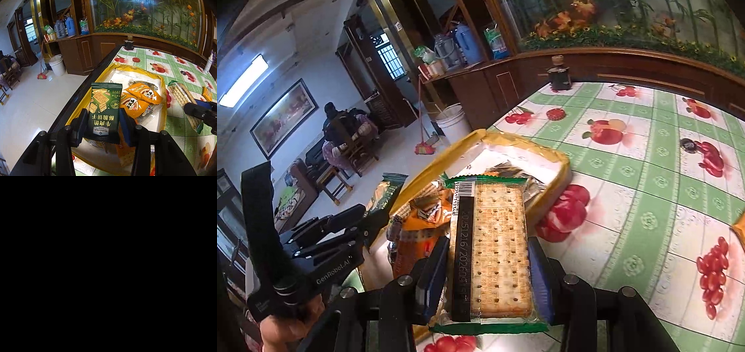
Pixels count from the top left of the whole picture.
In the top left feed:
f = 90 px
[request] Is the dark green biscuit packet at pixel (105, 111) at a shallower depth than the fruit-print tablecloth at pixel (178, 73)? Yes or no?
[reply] yes
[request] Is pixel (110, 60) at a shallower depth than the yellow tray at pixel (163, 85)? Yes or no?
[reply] no
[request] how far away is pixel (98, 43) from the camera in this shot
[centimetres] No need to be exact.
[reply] approx. 123 centimetres
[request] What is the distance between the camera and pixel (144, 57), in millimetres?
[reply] approx. 441 millimetres
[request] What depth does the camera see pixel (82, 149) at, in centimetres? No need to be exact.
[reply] approx. 15 centimetres
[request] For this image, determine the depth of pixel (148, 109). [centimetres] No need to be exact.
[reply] approx. 17 centimetres
